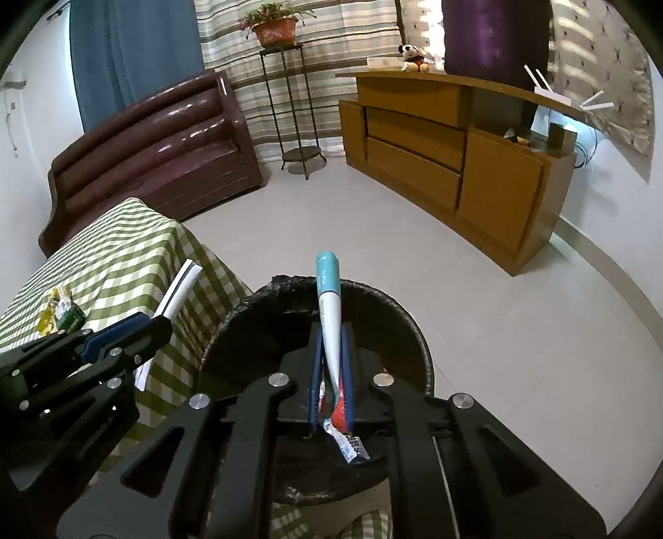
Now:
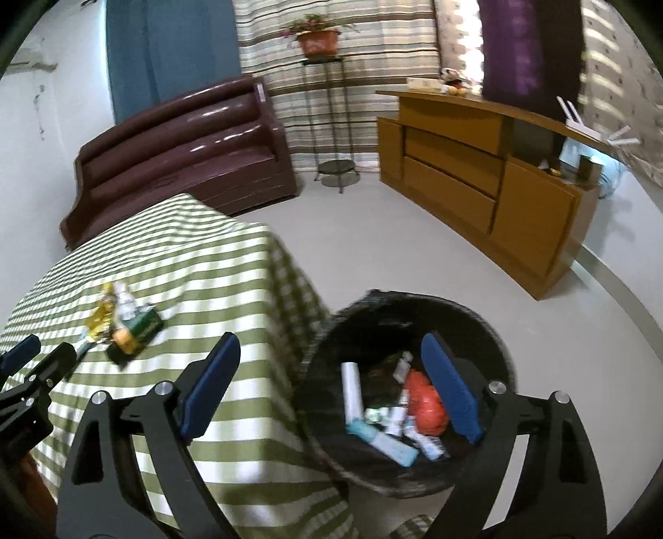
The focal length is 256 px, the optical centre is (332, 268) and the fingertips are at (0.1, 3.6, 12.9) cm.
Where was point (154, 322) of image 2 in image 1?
[76, 319]
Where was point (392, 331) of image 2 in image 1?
[303, 319]
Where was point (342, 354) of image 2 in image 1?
[252, 345]
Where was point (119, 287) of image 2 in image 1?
[61, 292]
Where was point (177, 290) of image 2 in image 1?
[97, 290]
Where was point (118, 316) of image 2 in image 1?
[55, 317]
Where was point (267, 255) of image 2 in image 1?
[165, 250]
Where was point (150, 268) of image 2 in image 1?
[85, 272]
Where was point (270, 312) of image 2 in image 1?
[152, 305]
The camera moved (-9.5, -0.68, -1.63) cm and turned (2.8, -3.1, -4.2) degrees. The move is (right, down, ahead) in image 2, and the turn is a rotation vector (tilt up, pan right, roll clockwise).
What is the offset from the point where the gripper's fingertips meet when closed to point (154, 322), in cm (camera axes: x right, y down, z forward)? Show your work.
In image 1: (76, 319)
Lens distortion: too large to triangulate
Depth ≈ 17.9 cm
Right of the camera ≈ -15.4 cm
Down from the camera ≈ 4.7 cm
From the fingertips = (right, down, depth) - fingertips = (-15.4, 4.7, 17.9) - (0.1, 3.6, 12.9) = (-15.5, 1.1, 5.0) cm
Between the fingers? no
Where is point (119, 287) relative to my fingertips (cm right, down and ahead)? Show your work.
In image 1: (61, 292)
Lens distortion: too large to triangulate
Depth ≈ 21.5 cm
Right of the camera ≈ -24.2 cm
Down from the camera ≈ 2.1 cm
From the fingertips = (right, down, depth) - fingertips = (-24.2, 2.1, 21.5) - (0.1, 3.6, 12.9) = (-24.3, -1.5, 8.6) cm
Between the fingers? no
